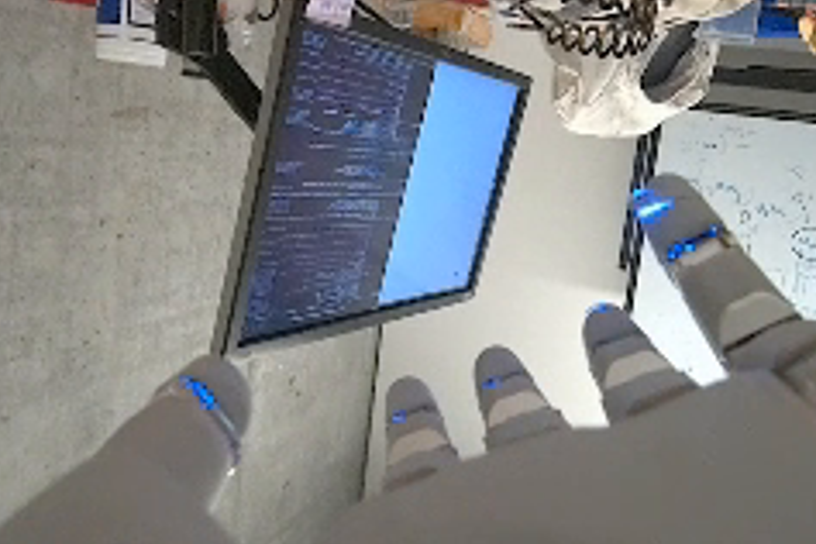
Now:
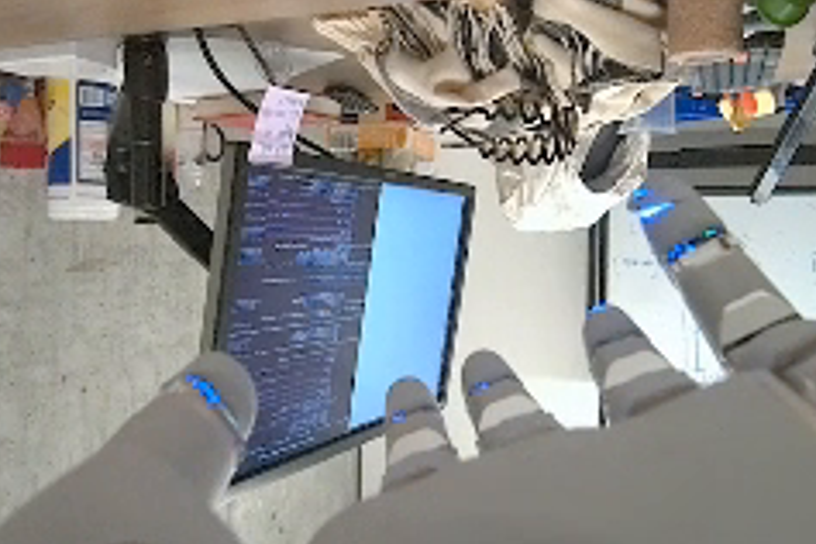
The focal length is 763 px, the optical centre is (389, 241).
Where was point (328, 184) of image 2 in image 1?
[383, 53]
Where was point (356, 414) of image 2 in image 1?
[385, 293]
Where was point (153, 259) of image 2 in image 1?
[196, 115]
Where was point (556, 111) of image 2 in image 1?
[636, 0]
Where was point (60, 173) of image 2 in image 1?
[110, 12]
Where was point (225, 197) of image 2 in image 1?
[276, 56]
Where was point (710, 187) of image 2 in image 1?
[776, 111]
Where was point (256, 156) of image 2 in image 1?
[313, 13]
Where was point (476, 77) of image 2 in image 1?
out of view
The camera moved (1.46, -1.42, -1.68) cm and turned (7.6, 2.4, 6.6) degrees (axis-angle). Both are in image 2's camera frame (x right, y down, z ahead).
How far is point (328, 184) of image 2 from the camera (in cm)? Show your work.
In image 1: (383, 53)
Lens distortion: small, but non-square pixels can throw off triangulation
Depth by eye ≈ 94.6 cm
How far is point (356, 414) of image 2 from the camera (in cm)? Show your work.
In image 1: (385, 293)
Lens distortion: small, but non-square pixels can throw off triangulation
Depth by eye ≈ 108.5 cm
